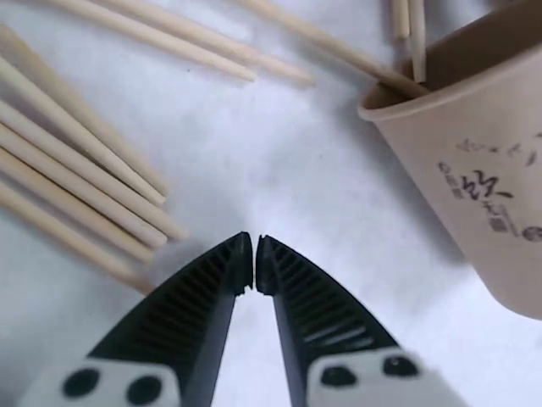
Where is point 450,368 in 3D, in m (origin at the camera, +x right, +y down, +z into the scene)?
(0.072, 0.069, 0.162)

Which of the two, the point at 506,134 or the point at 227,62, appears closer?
the point at 506,134

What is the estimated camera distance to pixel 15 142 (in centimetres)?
12.5

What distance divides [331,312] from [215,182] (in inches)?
2.72

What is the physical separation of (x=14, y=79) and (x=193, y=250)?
0.272ft

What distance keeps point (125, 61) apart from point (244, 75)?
0.139 ft

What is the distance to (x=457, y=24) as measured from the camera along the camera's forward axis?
17.1cm

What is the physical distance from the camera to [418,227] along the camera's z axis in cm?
16.2

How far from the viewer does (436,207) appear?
13.4 cm

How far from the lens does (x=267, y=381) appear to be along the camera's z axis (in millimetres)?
143

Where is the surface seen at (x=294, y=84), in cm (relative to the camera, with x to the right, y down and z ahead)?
(0.6, -4.7, 15.2)

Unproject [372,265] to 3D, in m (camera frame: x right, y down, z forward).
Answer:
(0.038, 0.025, 0.156)

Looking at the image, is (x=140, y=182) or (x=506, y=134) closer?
(x=506, y=134)

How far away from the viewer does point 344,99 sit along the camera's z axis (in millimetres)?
156

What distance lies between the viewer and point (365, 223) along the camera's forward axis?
15.6 cm

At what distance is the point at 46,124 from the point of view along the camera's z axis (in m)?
0.129

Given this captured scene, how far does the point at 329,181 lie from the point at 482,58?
75mm

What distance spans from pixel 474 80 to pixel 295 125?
73mm

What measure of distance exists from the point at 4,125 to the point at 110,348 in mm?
88

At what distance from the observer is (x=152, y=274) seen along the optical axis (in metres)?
0.135
